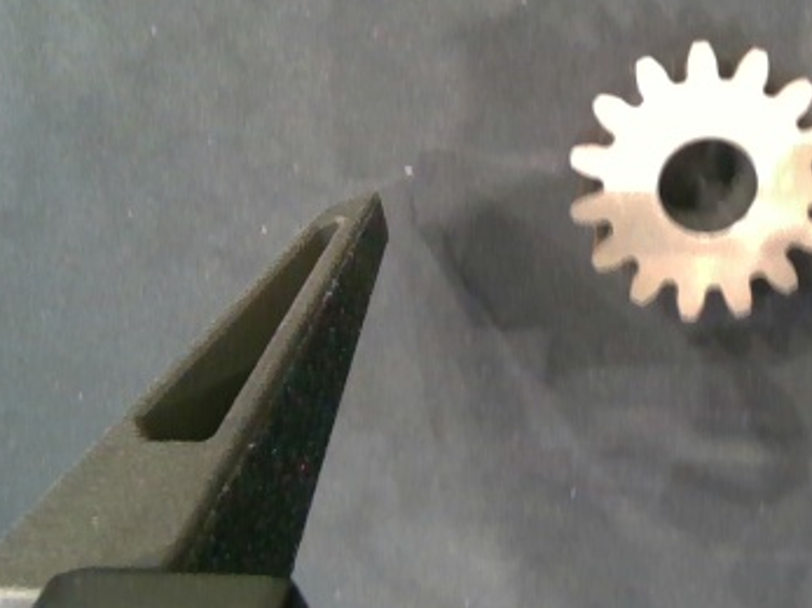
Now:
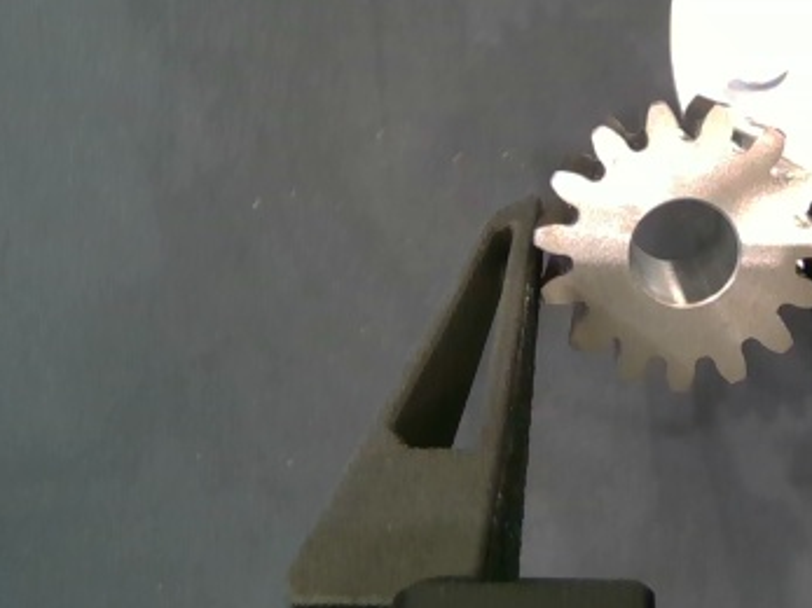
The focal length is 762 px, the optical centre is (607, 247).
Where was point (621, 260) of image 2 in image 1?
moved
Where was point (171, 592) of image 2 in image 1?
[95, 404]
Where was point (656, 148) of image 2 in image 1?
moved
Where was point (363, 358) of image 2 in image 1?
[374, 78]
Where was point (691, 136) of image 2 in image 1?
moved
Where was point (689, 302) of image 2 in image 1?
moved
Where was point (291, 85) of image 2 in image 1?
out of view
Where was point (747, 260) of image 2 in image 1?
moved
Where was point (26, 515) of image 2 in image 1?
out of view
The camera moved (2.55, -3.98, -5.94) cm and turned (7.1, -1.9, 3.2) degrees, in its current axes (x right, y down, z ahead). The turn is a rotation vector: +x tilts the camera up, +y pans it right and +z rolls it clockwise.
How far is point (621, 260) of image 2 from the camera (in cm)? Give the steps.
Match in image 1: it moved, so can't triangulate
Estimated depth ≈ 10.6 cm
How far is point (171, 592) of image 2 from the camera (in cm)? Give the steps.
Match in image 1: (95, 404)
Lens distortion: small
With the camera's turn undone = (95, 404) rotated by (-7.1, 1.9, -3.2) degrees = (126, 529)
Disparity in y = 529 − 592 = -63 px
Pixels from centre = 529 − 247 = 282 px
Depth = (focal length × move down − pixels from centre × move ahead) / disparity = (762 × (-3.98) − 282 × (-5.94)) / (-63) = (-3032.76 − (-1675.08)) / (-63) = -1357.68 / (-63) = 21.6 cm
